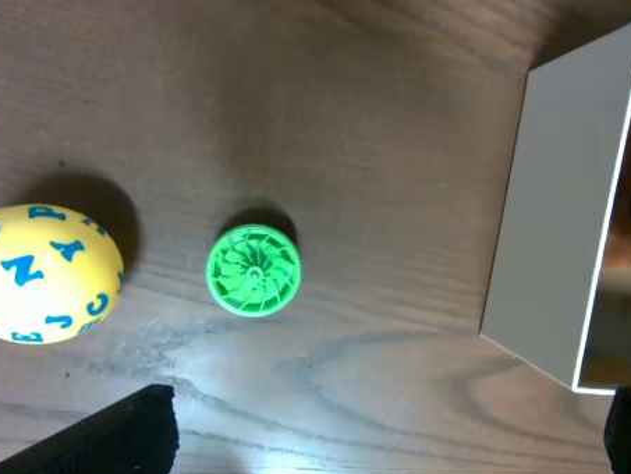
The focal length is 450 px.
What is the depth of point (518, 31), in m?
0.307
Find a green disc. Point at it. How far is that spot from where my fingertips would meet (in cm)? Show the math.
Where the fingertips would meet: at (380, 412), depth ≈ 9.5 cm
Green disc: at (255, 268), depth ≈ 24.9 cm
Forward = object depth − fingertip depth = 24.9 − 9.5 = 15.4 cm
Right of the fingertips ≈ -7.0 cm
Down from the fingertips ≈ -2.5 cm
Straight-line distance = √(forward² + right² + down²) = √(15.4² + (-7.0)² + (-2.5)²) = 17.1 cm
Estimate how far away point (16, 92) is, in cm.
23.2
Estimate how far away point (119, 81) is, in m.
0.244
